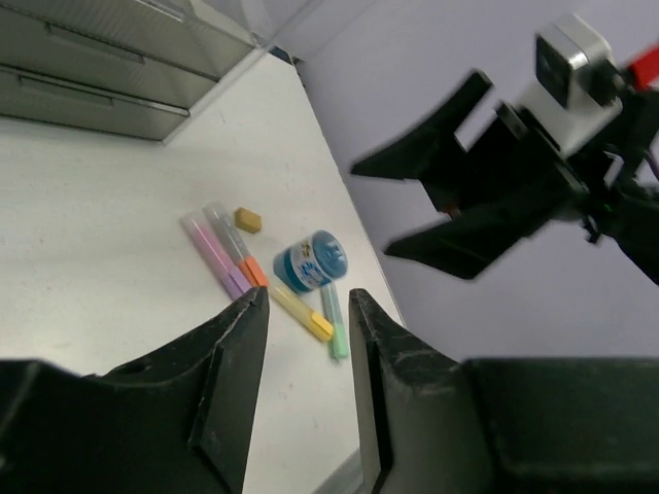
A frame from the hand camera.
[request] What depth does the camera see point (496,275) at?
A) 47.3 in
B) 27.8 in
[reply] B
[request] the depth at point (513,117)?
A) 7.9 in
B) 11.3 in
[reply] B
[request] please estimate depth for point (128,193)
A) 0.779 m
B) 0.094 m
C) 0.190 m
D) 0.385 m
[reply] D
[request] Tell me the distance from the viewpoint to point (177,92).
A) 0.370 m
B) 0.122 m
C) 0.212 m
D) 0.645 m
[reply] A
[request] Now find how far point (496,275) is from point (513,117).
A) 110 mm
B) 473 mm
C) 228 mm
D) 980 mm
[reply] B
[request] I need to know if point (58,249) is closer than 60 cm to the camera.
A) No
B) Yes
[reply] B
